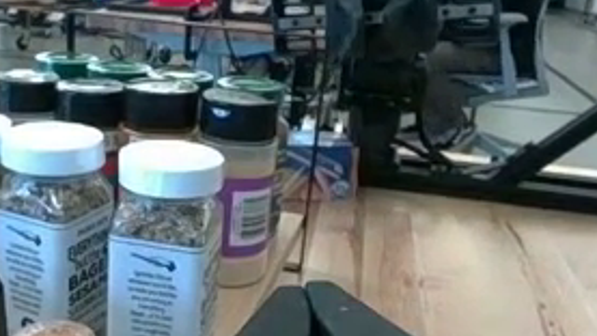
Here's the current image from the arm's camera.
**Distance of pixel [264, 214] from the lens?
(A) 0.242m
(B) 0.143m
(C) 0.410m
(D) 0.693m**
C

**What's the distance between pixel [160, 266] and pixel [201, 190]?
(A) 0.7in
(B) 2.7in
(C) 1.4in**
C

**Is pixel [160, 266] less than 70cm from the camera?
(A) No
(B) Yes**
B

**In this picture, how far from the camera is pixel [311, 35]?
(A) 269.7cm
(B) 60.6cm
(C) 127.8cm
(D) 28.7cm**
B

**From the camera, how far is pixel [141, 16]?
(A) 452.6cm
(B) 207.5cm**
B

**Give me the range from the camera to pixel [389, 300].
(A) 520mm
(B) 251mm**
A

